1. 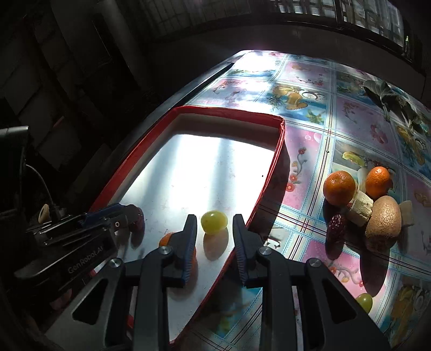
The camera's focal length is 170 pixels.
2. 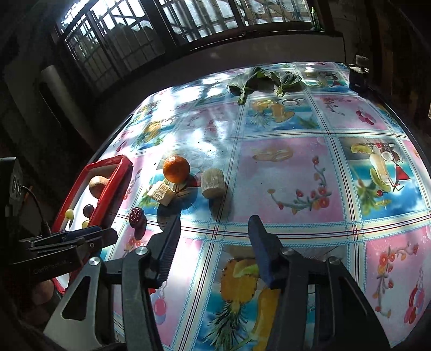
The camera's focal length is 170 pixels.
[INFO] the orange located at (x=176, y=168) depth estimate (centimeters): 21.0
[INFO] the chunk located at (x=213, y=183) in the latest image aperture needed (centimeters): 2.6
